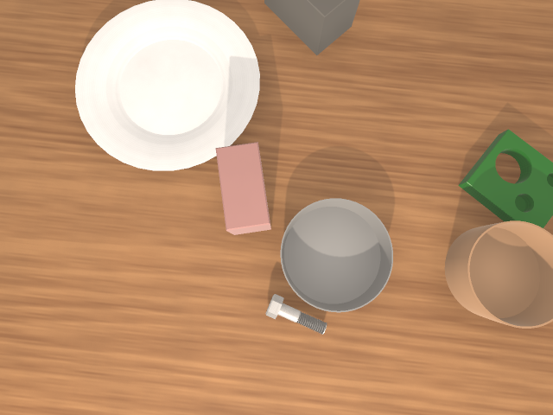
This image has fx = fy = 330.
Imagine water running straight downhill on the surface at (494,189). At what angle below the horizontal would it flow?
0°
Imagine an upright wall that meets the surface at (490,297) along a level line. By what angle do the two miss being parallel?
90°
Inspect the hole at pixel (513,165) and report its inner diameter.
0.04 m
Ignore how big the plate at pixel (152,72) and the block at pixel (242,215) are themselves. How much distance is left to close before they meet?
0.01 m
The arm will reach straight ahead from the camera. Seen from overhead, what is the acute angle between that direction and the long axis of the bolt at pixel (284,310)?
67°
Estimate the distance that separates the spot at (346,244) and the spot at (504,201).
0.16 m
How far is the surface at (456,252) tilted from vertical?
2°
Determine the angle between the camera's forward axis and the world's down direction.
9°
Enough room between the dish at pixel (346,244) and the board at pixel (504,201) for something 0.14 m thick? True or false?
false
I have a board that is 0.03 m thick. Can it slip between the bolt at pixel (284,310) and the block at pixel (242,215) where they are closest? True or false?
true
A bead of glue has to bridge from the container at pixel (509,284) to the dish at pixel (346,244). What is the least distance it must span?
0.06 m
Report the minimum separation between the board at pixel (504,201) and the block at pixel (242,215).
0.20 m
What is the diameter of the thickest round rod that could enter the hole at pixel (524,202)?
0.02 m
